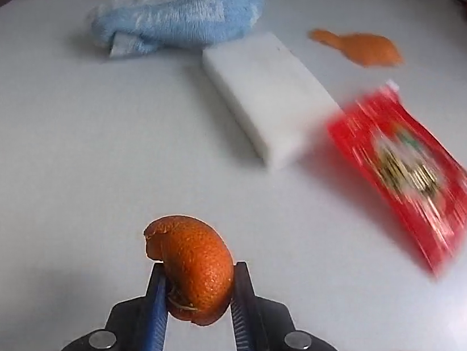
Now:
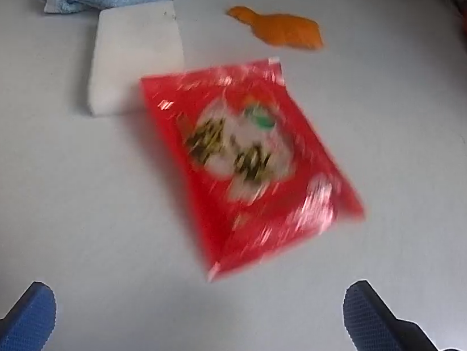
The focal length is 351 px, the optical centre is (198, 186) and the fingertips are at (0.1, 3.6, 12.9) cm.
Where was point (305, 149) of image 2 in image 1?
[445, 156]
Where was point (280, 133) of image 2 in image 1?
[424, 149]
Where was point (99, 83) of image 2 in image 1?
[269, 134]
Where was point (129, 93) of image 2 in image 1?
[305, 140]
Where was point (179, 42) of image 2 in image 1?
[315, 79]
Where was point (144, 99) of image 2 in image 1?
[322, 144]
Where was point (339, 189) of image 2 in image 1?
out of view
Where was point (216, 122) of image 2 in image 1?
[389, 153]
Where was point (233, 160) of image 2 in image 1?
[415, 182]
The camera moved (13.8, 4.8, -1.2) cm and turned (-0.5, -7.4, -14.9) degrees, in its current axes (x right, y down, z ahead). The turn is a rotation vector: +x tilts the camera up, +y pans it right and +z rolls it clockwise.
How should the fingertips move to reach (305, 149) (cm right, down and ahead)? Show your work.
Match in image 1: (445, 156)
Lens distortion: too large to triangulate
Depth ≈ 18.7 cm
Right of the camera ≈ 5.9 cm
Down from the camera ≈ -2.1 cm
Offset = (right, down, depth) − fingertips = (5.9, -2.1, 18.7) − (0.1, 3.6, 12.9) = (5.8, -5.7, 5.8) cm
Between the fingers? no
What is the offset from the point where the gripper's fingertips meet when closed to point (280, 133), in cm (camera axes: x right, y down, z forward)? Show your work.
Match in image 1: (424, 149)
Lens distortion: too large to triangulate
Depth ≈ 19.2 cm
Right of the camera ≈ 4.6 cm
Down from the camera ≈ -3.0 cm
Offset = (right, down, depth) − fingertips = (4.6, -3.0, 19.2) − (0.1, 3.6, 12.9) = (4.5, -6.6, 6.3) cm
Between the fingers? no
